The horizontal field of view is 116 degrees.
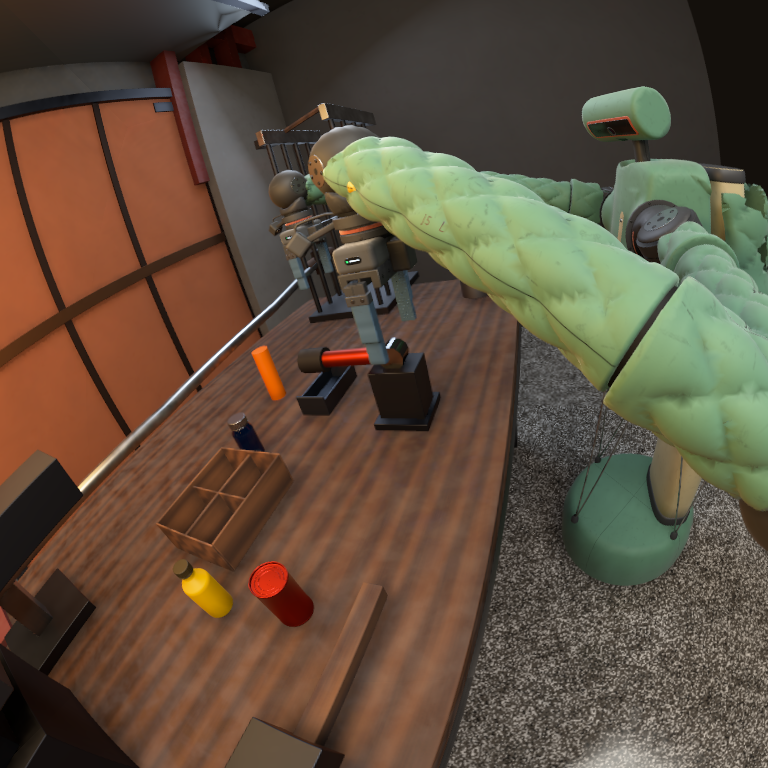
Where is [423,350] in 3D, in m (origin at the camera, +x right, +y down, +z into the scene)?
(0.113, -0.096, 1.083)

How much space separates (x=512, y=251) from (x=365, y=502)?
0.52 m

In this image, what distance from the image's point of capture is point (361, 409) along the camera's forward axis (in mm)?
896

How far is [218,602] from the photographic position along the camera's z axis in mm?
464

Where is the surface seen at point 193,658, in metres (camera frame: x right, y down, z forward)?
(-0.284, 0.409, 0.411)

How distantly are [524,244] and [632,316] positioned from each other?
0.08 metres

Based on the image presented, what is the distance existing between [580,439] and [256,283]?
2194 millimetres

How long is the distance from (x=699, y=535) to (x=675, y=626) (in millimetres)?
419

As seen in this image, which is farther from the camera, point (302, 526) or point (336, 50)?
point (336, 50)

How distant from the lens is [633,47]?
1441 millimetres

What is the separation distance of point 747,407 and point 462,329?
1030mm

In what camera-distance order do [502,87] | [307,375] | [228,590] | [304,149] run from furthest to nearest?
[304,149], [502,87], [307,375], [228,590]

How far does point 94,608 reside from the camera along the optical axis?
0.49 metres

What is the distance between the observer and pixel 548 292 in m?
0.20

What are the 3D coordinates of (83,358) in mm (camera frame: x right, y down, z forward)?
(-1395, -118, 1374)

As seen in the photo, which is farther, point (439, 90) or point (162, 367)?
point (439, 90)

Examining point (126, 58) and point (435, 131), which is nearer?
point (126, 58)

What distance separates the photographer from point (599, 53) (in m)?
1.57

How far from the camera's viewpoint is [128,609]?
1.626 feet

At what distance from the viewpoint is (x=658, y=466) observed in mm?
1033

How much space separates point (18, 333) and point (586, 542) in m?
2.36

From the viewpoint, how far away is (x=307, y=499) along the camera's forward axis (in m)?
0.67

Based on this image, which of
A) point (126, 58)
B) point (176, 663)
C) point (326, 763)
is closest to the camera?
point (326, 763)
